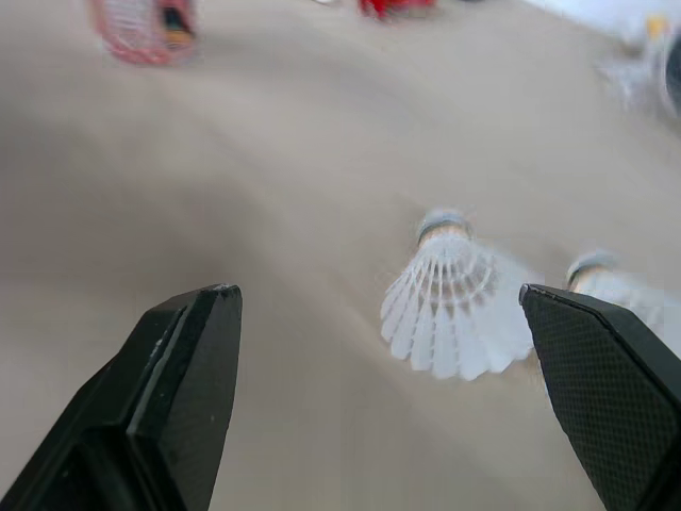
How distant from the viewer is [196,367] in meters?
0.067

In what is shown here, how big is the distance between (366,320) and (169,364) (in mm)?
129

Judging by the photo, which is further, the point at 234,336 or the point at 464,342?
the point at 464,342

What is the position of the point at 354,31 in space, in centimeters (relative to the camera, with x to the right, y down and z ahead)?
(1.2, -21.8, 40.0)

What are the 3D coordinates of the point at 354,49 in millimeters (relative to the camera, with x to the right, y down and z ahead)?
(11, -186, 372)

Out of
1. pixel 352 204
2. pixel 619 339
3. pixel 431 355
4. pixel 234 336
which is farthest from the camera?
pixel 352 204

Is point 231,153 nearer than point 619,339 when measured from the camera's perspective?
No

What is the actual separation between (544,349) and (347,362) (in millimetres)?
91

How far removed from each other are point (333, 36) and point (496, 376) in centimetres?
33.6

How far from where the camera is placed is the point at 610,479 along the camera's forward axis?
0.069 metres

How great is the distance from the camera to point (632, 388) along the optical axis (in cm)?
6.4

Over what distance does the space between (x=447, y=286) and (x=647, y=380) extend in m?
0.139

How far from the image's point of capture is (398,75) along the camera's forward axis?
1.153 ft

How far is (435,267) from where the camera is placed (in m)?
0.206

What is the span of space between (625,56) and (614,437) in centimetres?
56.4

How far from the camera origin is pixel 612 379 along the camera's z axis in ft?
0.225

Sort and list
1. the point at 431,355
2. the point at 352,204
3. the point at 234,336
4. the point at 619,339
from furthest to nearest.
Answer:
1. the point at 352,204
2. the point at 431,355
3. the point at 234,336
4. the point at 619,339

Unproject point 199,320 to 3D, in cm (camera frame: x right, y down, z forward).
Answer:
(-2.5, 1.1, 7.3)

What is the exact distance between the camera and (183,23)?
0.975 feet

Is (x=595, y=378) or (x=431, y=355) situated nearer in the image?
(x=595, y=378)

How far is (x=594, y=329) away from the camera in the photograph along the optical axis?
0.074 metres

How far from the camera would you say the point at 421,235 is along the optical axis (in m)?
0.222
